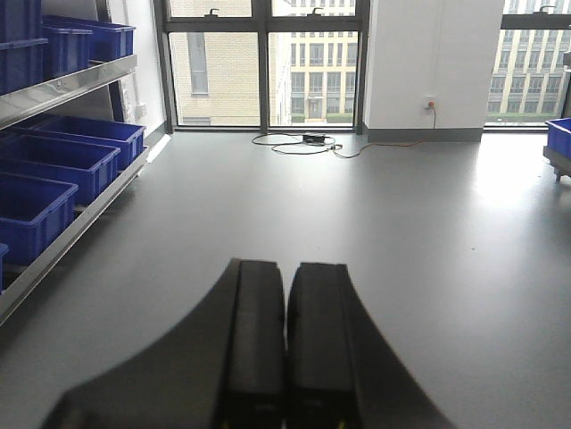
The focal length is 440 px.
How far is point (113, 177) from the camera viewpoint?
2120 millimetres

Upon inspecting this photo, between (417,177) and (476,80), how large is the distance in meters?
1.134

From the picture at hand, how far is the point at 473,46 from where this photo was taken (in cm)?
328.7

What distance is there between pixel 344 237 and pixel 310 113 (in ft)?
6.421

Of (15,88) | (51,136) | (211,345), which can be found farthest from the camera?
(51,136)

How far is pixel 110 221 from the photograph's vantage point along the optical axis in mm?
2243

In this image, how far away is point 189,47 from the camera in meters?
3.686

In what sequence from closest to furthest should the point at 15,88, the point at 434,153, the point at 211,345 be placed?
the point at 211,345 → the point at 15,88 → the point at 434,153

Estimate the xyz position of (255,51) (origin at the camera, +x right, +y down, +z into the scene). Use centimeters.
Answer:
(-18.4, -117.8, 365.4)

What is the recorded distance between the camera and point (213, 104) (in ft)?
12.579

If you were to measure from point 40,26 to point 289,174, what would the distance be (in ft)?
5.577

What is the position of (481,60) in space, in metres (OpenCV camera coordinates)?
(1.516, -0.994, 3.314)

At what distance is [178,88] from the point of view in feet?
12.503

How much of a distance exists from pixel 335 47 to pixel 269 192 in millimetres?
1651

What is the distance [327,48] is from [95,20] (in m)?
1.846

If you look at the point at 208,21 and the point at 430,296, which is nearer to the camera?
the point at 430,296

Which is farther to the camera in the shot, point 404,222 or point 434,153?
point 434,153

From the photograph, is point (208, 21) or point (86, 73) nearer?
point (86, 73)

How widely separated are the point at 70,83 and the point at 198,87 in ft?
6.924

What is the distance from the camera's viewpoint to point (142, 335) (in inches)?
56.73

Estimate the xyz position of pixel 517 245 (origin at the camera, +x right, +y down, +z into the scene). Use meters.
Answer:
(1.070, 0.232, 1.989)

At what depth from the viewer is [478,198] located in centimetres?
247.2

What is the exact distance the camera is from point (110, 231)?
2136 mm
